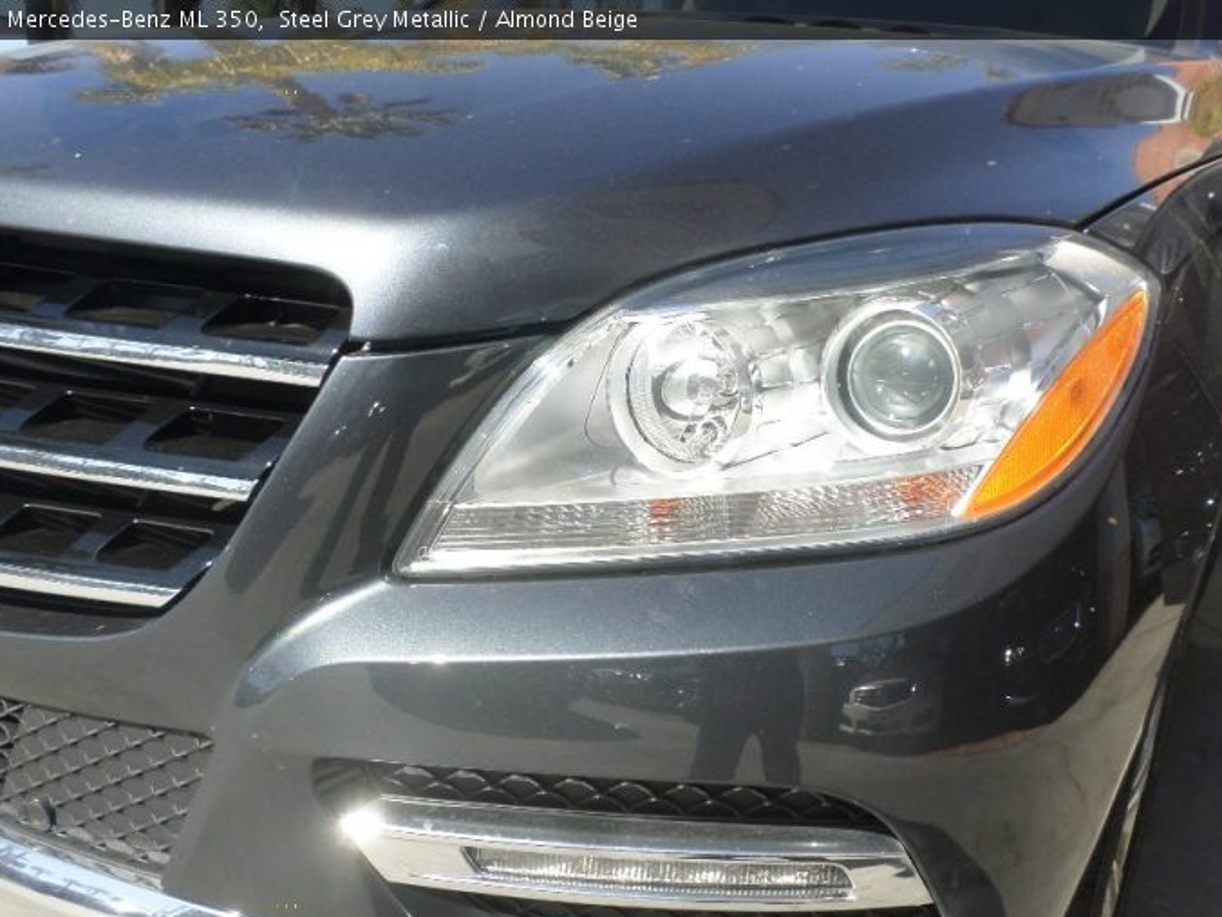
Input: I need the actual distance from the headlight lens at (801, 406) to the fog light at (635, 858), not the on-screen one.
Output: 33 cm
